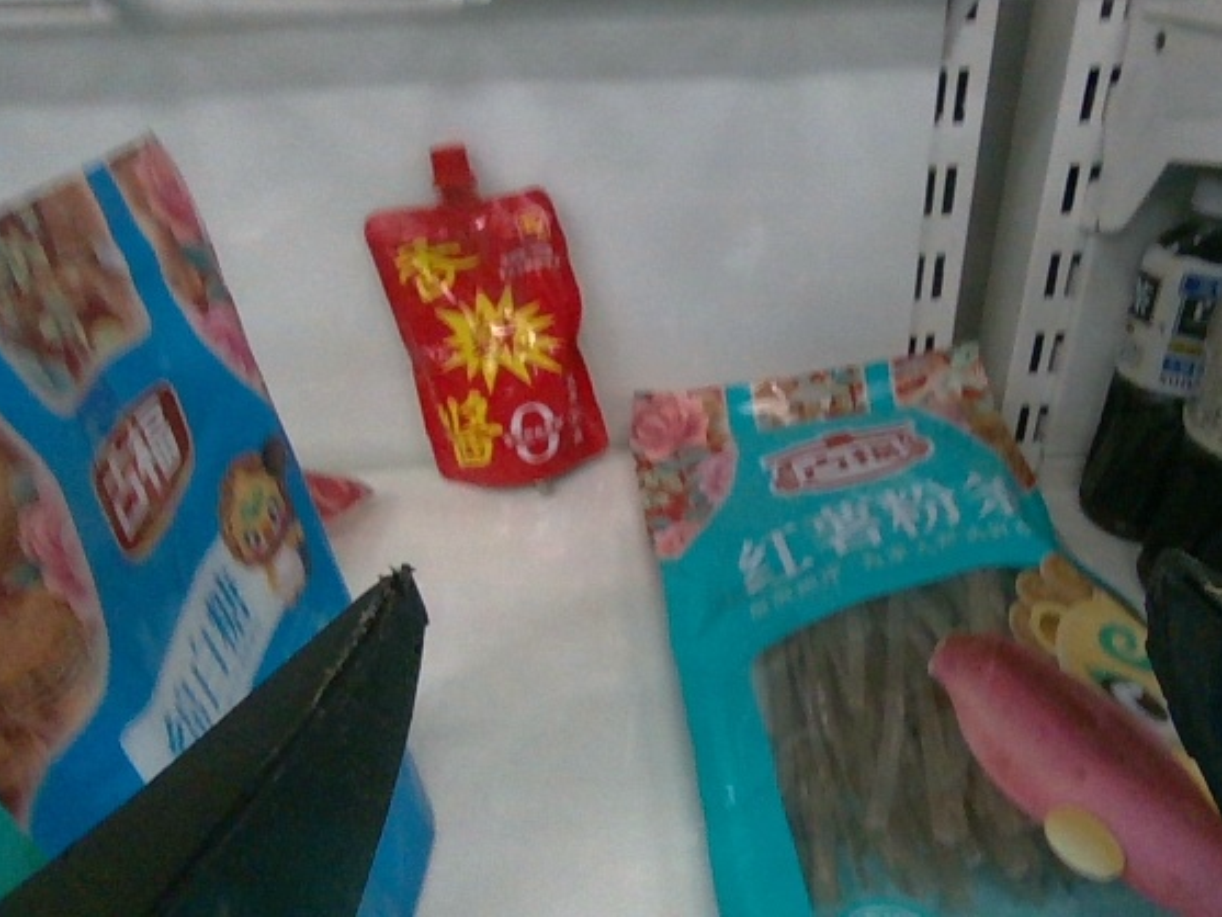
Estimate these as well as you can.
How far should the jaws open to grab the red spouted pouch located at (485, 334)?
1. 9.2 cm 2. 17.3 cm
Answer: 1
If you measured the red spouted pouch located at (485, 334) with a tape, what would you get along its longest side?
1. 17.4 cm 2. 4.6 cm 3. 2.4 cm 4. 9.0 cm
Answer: 1
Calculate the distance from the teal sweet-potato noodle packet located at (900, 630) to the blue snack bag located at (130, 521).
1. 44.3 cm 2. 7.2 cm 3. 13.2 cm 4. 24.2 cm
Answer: 4
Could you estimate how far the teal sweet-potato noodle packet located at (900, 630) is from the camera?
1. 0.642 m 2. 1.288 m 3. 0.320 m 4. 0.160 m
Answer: 3
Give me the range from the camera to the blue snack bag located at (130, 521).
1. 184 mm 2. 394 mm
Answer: 1
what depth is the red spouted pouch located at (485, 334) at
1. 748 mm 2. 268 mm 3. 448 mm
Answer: 3
